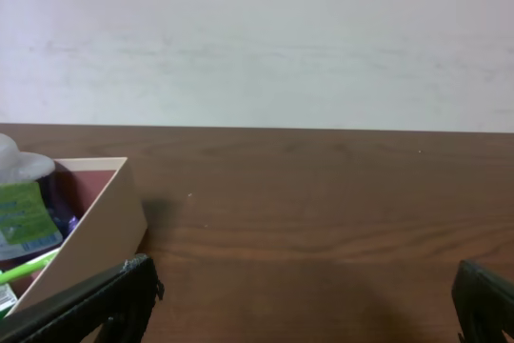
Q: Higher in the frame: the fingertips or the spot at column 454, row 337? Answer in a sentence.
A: In the frame, the fingertips appear higher than the spot at column 454, row 337.
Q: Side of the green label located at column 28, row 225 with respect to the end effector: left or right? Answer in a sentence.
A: The green label located at column 28, row 225 is positioned to the gripper's left.
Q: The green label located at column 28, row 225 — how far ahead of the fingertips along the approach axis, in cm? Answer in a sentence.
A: The remaining forward travel before the fingers are even with the green label located at column 28, row 225 is 16.3 centimetres.
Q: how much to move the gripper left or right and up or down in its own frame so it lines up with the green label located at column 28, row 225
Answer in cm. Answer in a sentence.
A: Aligning the claw with the green label located at column 28, row 225 in gripper coordinates takes 25.4 centimetres to the left and 9.3 centimetres down.
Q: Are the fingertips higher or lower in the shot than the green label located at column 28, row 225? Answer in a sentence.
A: The fingertips are lower in the shot.
